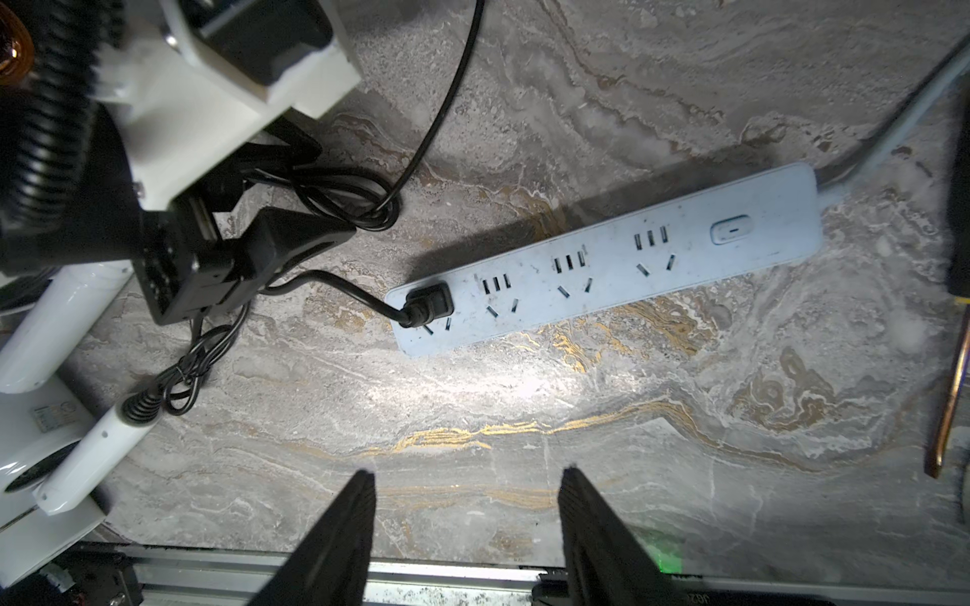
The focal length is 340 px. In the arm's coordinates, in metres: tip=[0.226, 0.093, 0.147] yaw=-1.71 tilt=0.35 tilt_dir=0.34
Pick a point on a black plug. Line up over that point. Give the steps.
Black plug: at (429, 304)
Where the gripper would land: (506, 342)
Offset right in the image ≈ -0.042 m
Offset up in the image ≈ 0.031 m
Image right, in the arm's axes = (cos(yaw), sin(yaw)) = (cos(-1.71), sin(-1.71)) = (-0.139, -0.990)
Image up, in the arm's axes = (-sin(yaw), cos(yaw)) = (0.990, -0.139)
Move = offset right × image right + offset up × image up = -0.042 × (-0.139, -0.990) + 0.031 × (0.990, -0.139) = (0.037, 0.037) m
Goal = tip + move = (0.226, 0.093) + (0.037, 0.037) = (0.263, 0.130) m
Length of the move = √(0.037² + 0.037²) = 0.052 m
Lined up to begin with (within 0.02 m)? 0.052 ≥ 0.02, so no
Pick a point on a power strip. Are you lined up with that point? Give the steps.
Power strip: at (745, 225)
Where the gripper would land: (506, 342)
Offset right in the image ≈ 0.118 m
Offset up in the image ≈ 0.071 m
Image right, in the arm's axes = (cos(yaw), sin(yaw)) = (cos(-1.71), sin(-1.71)) = (-0.139, -0.990)
Image up, in the arm's axes = (-sin(yaw), cos(yaw)) = (0.990, -0.139)
Move = offset right × image right + offset up × image up = 0.118 × (-0.139, -0.990) + 0.071 × (0.990, -0.139) = (0.054, -0.127) m
Goal = tip + move = (0.226, 0.093) + (0.054, -0.127) = (0.280, -0.034) m
Length of the move = √(0.054² + (-0.127)²) = 0.138 m
Lined up (within 0.02 m)? 0.138 ≥ 0.02, so no
